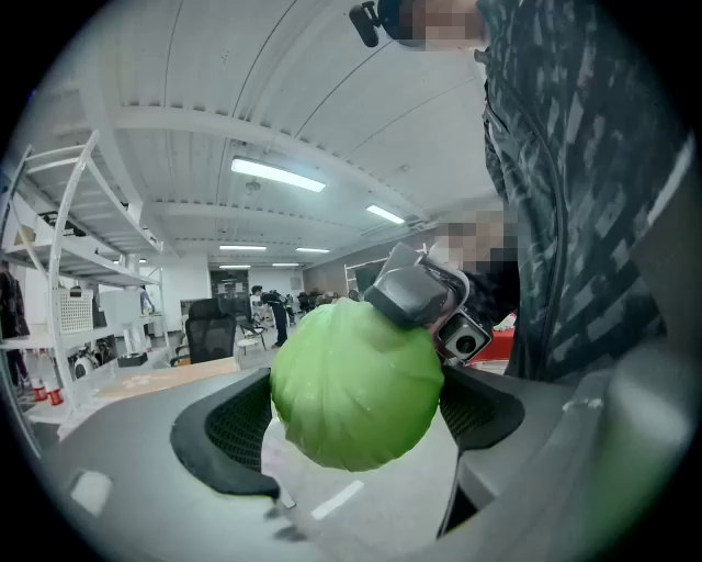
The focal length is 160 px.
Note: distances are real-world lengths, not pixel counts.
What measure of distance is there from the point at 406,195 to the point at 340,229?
82.14 inches

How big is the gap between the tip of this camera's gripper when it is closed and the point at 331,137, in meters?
2.306

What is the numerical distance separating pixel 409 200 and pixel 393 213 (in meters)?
0.590

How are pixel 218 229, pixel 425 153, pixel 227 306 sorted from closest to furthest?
pixel 425 153 < pixel 218 229 < pixel 227 306

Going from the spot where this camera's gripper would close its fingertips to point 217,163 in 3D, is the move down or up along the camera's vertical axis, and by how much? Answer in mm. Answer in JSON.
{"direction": "up", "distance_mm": 1606}

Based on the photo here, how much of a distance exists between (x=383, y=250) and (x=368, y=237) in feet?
2.115

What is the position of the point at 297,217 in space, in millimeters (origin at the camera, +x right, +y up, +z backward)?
(-1285, 1486, -3569)

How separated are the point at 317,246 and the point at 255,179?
348.5 centimetres

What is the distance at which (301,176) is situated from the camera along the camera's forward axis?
5.783ft

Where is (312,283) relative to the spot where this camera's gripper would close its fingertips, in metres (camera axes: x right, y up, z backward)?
(-1.433, 0.006, -5.469)

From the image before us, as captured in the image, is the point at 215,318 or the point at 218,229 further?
the point at 218,229

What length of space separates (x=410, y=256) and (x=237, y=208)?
146.51 inches

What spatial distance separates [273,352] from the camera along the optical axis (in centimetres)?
302.4

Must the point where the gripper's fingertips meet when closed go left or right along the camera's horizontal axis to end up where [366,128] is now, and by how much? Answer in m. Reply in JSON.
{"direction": "right", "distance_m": 0.142}

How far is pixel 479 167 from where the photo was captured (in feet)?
6.751

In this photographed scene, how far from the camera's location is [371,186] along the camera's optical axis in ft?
8.260

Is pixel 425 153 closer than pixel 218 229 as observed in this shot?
Yes

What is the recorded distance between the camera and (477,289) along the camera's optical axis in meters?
0.189

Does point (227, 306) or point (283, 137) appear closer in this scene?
point (283, 137)

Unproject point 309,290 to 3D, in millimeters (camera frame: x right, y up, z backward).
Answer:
(-1491, -272, -5532)

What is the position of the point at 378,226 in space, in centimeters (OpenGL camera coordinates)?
(71.5, 157.9, -453.0)

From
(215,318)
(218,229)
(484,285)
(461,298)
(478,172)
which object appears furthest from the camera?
(218,229)

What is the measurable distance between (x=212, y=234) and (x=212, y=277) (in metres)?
2.096

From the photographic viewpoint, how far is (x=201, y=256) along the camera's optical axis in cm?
439.5

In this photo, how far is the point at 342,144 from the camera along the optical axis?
1711 millimetres

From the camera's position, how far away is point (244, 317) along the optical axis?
4.895 metres

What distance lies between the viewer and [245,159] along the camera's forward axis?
51.23 inches
